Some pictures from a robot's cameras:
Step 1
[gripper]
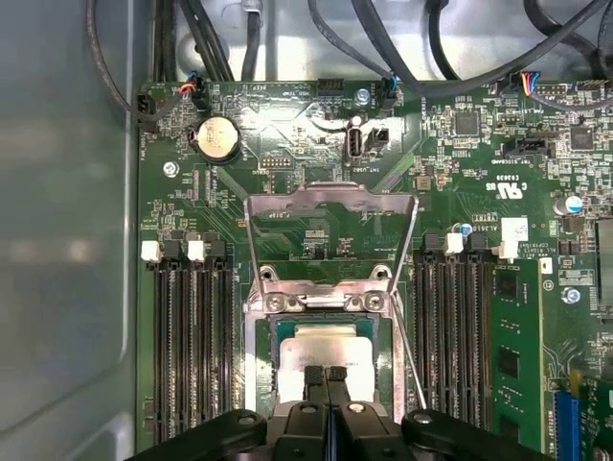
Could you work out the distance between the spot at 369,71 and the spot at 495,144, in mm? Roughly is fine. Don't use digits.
seventy-five millimetres
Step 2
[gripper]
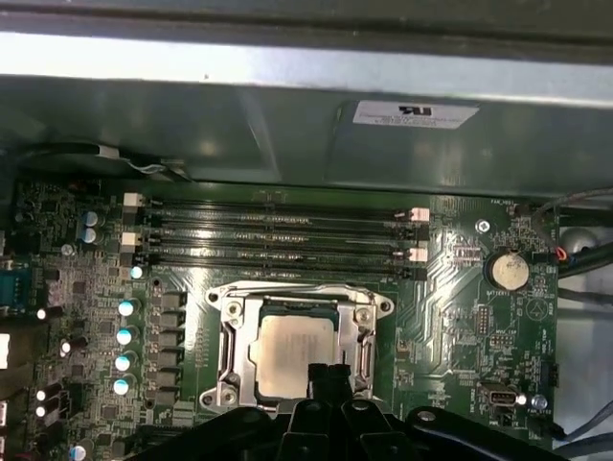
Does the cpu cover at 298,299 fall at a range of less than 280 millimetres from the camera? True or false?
true
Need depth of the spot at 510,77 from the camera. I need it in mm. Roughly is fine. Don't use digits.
sixty-two millimetres
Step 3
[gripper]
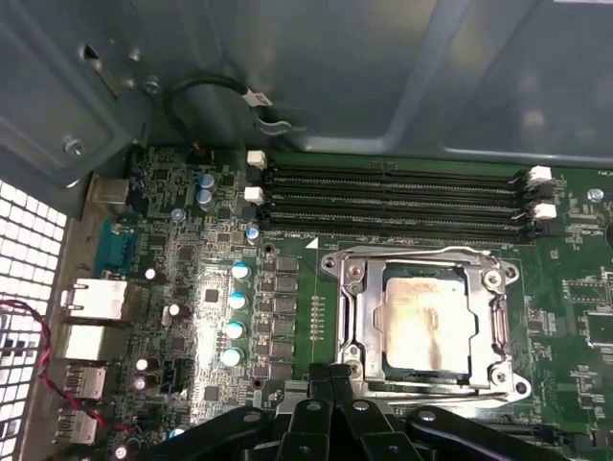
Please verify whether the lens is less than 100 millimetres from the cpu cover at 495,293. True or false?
false
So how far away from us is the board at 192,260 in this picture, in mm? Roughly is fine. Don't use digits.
one hundred ninety-six millimetres
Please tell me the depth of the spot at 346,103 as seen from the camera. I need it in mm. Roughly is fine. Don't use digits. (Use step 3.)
one hundred seventy-eight millimetres
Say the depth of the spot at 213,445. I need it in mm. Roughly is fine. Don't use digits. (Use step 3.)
ninety-two millimetres
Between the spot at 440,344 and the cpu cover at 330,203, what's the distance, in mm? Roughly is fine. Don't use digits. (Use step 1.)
eighty-four millimetres
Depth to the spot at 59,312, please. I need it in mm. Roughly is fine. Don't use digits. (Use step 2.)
two hundred five millimetres
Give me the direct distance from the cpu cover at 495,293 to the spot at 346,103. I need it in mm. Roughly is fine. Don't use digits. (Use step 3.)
one hundred eighteen millimetres
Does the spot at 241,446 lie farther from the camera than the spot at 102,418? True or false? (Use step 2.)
false
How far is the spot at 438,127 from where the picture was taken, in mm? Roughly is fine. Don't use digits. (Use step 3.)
one hundred eighty-nine millimetres
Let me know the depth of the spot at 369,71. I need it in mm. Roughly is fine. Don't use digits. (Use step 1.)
two hundred two millimetres
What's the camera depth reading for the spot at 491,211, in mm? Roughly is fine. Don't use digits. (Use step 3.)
two hundred three millimetres
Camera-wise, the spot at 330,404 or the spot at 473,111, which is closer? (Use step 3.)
the spot at 330,404
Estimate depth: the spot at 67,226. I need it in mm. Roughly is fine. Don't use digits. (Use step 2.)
two hundred nine millimetres
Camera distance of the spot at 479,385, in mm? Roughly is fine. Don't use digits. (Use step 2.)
two hundred seven millimetres
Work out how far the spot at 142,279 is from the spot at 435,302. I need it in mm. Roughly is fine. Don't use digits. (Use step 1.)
one hundred forty-one millimetres
